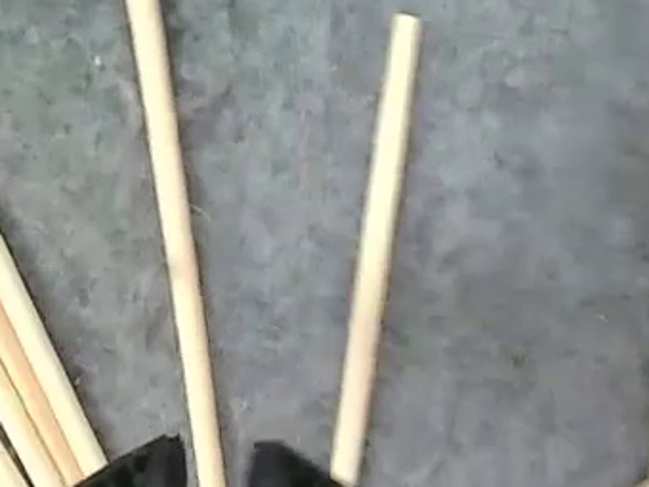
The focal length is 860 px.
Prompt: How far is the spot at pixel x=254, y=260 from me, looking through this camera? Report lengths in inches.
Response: 7.1 in

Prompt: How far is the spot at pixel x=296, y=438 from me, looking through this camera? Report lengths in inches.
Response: 7.4 in

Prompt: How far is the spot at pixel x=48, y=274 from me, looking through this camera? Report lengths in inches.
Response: 6.9 in

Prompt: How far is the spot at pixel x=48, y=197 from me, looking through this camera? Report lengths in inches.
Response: 6.8 in

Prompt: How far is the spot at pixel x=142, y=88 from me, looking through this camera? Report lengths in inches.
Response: 6.7 in

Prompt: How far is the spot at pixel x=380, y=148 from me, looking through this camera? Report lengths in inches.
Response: 7.0 in

